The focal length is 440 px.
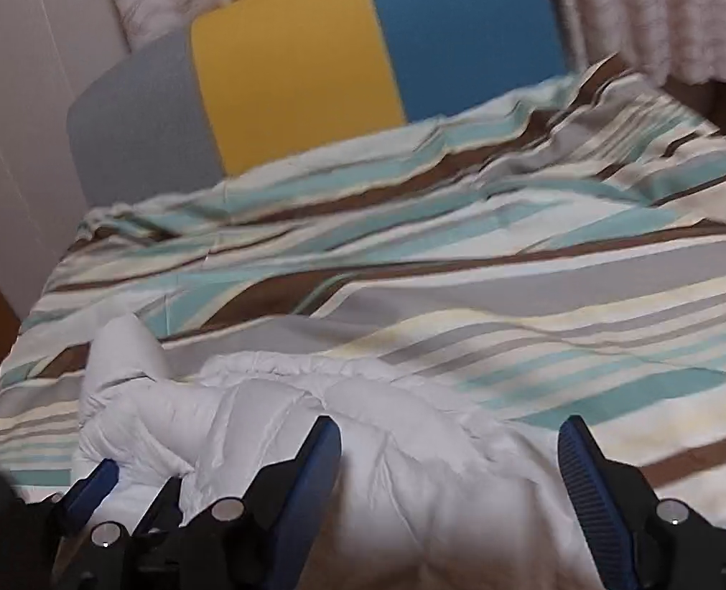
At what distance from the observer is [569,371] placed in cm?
24.7

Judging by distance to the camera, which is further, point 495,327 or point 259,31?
point 259,31

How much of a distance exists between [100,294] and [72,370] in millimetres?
227

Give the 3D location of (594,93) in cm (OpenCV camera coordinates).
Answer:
(39.0, -36.5, 64.3)

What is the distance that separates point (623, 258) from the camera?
318mm

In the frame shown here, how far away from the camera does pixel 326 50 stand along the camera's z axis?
0.784 m

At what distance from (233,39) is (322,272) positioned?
67.8 centimetres

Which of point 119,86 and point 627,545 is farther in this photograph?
point 119,86

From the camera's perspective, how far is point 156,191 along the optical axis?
2.904 ft

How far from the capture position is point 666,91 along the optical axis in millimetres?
957

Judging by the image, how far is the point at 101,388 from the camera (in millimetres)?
238

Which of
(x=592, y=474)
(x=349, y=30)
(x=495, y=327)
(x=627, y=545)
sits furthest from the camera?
(x=349, y=30)

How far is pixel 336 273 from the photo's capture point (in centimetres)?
38.3

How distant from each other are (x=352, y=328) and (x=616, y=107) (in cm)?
60.9

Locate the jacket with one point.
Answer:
[304,409]

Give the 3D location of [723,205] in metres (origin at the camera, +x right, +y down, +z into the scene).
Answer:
(0.479, -0.132, 0.444)

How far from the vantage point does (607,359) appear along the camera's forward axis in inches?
9.54

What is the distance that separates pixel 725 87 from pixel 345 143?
118.9 centimetres
